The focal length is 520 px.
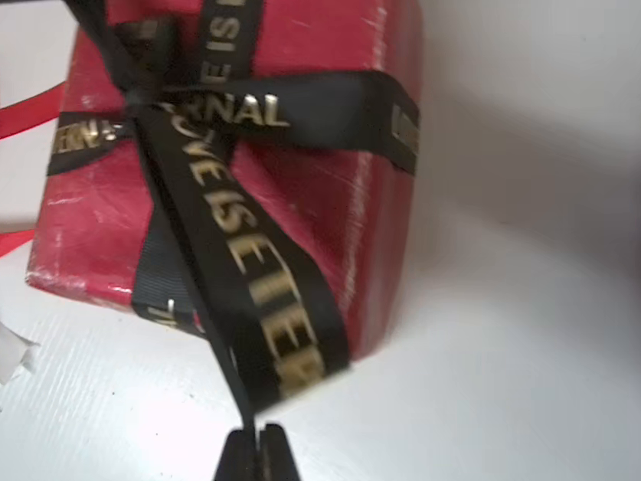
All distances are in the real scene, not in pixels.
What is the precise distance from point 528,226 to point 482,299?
3.3cm

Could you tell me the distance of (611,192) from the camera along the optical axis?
0.218 metres

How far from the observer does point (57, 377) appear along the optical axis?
269 mm

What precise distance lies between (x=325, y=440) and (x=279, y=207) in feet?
0.370

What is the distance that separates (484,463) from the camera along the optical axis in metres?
0.222

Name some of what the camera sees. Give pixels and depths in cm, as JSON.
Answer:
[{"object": "dark red box", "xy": [330, 33], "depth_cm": 17.0}, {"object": "black ribbon", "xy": [223, 224], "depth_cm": 12.7}]

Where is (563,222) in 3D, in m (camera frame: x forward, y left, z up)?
(0.221, -0.094, 0.009)

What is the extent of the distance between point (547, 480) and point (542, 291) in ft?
0.209

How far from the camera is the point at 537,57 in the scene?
228mm

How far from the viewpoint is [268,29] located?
0.176 metres

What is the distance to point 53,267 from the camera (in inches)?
7.42

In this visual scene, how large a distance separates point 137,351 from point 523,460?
0.174 meters

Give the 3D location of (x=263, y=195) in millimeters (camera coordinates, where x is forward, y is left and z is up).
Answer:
(169, 20, 14)

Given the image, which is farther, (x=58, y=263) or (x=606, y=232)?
(x=606, y=232)

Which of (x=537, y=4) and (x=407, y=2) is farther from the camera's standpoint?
(x=537, y=4)

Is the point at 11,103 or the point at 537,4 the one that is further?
the point at 11,103

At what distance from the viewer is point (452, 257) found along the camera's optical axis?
0.754 ft

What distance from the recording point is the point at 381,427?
231mm
